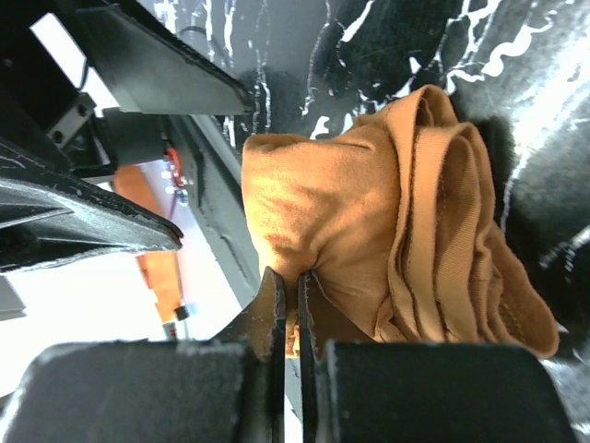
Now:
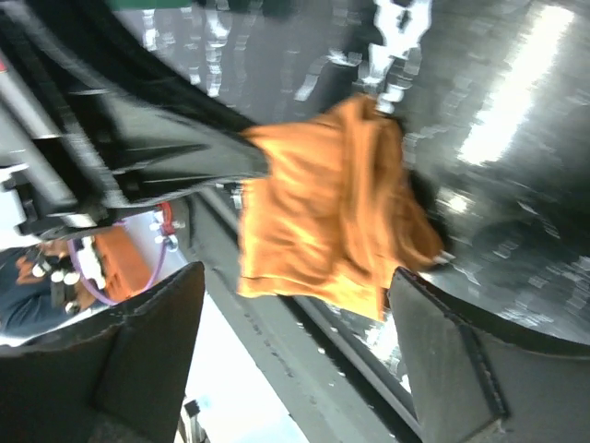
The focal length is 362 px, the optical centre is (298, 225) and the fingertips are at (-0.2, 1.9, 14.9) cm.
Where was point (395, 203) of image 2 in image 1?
[476, 260]
